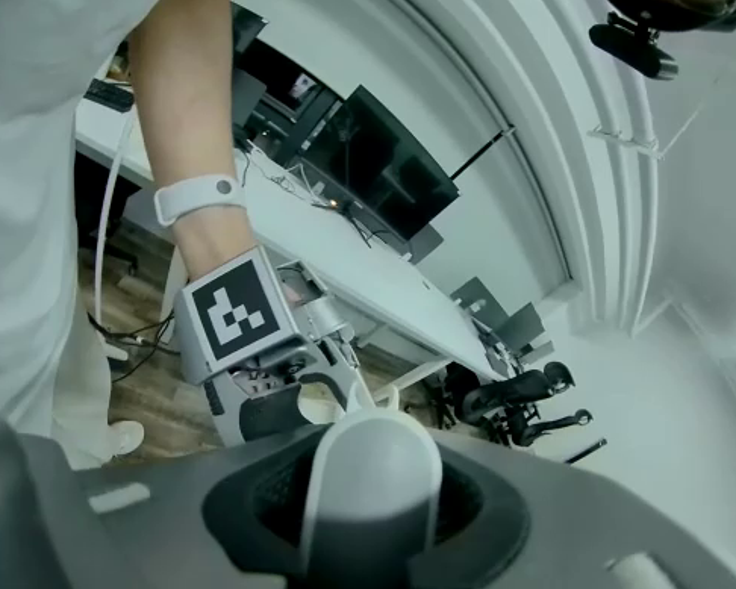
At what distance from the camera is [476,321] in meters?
1.696

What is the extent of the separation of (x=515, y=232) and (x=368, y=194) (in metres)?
1.320

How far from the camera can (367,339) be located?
173.2 centimetres

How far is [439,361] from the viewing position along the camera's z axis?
1.135 metres

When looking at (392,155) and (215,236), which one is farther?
(392,155)

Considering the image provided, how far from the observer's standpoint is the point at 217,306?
0.355 feet

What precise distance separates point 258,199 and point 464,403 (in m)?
1.664

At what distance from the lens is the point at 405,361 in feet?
7.057

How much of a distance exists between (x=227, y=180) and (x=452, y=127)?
1434 millimetres

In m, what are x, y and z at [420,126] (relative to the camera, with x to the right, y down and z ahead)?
(0.288, -0.938, 1.112)

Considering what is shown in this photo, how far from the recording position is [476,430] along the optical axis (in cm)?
223.1

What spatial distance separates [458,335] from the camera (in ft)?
3.966

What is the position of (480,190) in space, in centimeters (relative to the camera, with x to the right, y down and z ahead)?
(74.1, -69.8, 136.7)

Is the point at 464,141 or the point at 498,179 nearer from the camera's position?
the point at 464,141

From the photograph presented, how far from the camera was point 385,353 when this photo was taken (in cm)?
200.4

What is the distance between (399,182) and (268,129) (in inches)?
32.50

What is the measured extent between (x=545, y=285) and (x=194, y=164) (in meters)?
2.722

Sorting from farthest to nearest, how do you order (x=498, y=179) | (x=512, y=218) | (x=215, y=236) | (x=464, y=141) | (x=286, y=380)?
(x=512, y=218)
(x=498, y=179)
(x=464, y=141)
(x=286, y=380)
(x=215, y=236)

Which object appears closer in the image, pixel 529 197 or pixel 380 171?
pixel 380 171

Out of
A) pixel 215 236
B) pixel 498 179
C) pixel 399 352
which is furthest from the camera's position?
pixel 399 352

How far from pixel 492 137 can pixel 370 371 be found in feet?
5.953

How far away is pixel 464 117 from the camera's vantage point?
1085mm

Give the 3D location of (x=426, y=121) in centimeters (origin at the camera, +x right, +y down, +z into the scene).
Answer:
(32.1, -96.2, 109.8)
